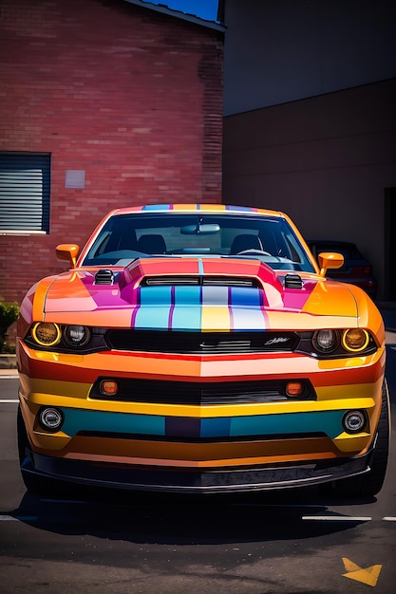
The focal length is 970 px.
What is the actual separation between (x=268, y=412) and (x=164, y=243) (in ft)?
7.67

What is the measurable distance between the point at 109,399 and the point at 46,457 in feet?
1.47

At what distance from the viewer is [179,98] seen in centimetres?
1516

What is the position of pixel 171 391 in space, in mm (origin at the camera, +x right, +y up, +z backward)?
(-117, -414, -4234)

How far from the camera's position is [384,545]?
4340 millimetres

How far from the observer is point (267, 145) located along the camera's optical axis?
32875mm

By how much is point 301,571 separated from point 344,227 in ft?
88.7

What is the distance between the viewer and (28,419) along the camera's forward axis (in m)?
4.51

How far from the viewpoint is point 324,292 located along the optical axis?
4805mm

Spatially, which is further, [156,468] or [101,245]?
[101,245]

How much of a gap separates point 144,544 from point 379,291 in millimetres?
25129

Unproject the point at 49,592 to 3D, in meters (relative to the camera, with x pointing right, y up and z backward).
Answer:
(-0.56, -1.12, -3.65)

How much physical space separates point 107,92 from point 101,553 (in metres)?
11.9

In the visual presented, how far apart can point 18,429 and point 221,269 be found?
134 cm

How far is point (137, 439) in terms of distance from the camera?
422 cm

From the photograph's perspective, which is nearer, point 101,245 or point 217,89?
point 101,245

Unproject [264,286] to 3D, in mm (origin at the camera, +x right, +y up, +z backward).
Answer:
(318, 52, -4625)

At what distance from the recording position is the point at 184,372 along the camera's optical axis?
4203 millimetres

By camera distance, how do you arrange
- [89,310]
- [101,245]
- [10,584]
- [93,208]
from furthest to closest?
[93,208], [101,245], [89,310], [10,584]

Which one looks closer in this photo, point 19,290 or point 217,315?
point 217,315

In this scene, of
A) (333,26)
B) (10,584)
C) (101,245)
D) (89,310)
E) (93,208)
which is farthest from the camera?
(333,26)

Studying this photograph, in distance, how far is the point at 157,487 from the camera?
13.9 ft

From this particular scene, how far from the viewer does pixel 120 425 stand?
166 inches
